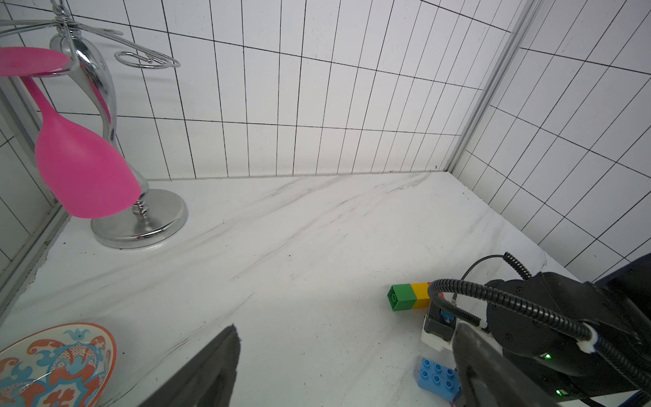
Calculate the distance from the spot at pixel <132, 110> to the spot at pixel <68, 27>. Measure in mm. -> 216 millimetres
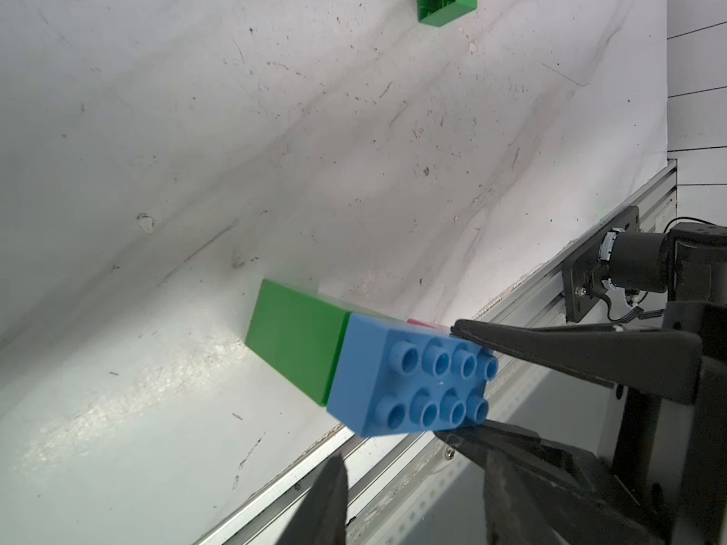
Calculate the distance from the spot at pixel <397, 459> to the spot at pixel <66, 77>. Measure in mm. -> 259 millimetres
